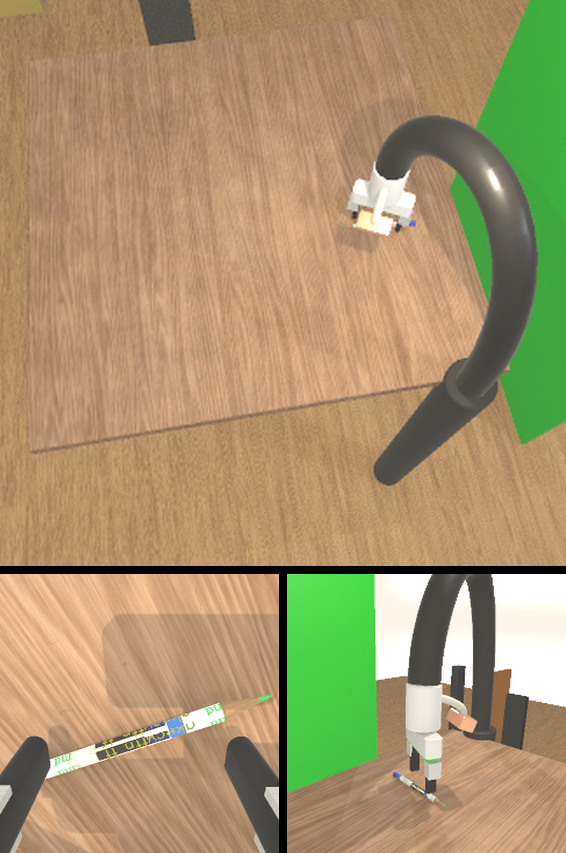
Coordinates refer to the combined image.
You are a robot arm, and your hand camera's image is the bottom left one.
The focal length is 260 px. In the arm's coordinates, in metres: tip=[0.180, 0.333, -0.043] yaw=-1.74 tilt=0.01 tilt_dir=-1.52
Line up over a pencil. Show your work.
Pencil: at (151, 735)
Going straight down, the gripper lands at: (136, 733)
Error right in the picture ≈ 0.007 m
Error up in the picture ≈ 0.001 m
Picture right, in the arm's axes = (cos(yaw), sin(yaw)) = (cos(-1.74), sin(-1.74)) = (-0.168, -0.986)
Picture up, in the arm's axes = (-sin(yaw), cos(yaw)) = (0.986, -0.168)
Move = error right · picture right + error up · picture up = 0.007 · (-0.168, -0.986) + 0.001 · (0.986, -0.168) = (0.000, -0.007) m
Goal = tip + move = (0.180, 0.333) + (0.000, -0.007) = (0.180, 0.326) m
Distance to move = √(0.000² + (-0.007)²) = 0.007 m
Lined up to begin with (within 0.02 m)? 0.007 < 0.02, so yes
